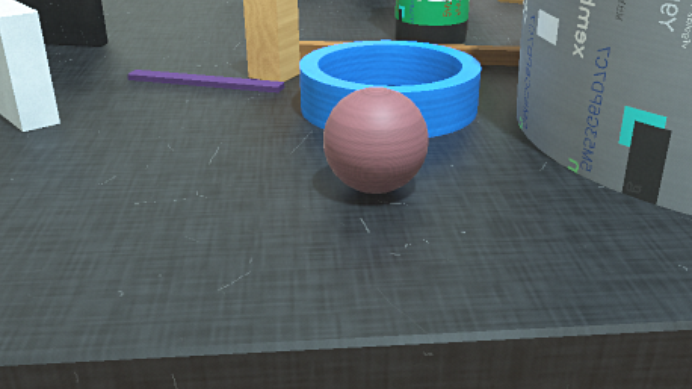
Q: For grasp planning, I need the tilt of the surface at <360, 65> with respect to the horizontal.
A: 90 degrees
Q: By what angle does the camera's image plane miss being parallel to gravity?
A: 26 degrees
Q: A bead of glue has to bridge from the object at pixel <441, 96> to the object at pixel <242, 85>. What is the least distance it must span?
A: 1.9 cm
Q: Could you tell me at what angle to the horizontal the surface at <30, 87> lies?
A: 90 degrees
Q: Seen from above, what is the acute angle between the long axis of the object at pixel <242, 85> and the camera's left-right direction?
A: 15 degrees
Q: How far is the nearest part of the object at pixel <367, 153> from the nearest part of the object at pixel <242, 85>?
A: 11.5 cm
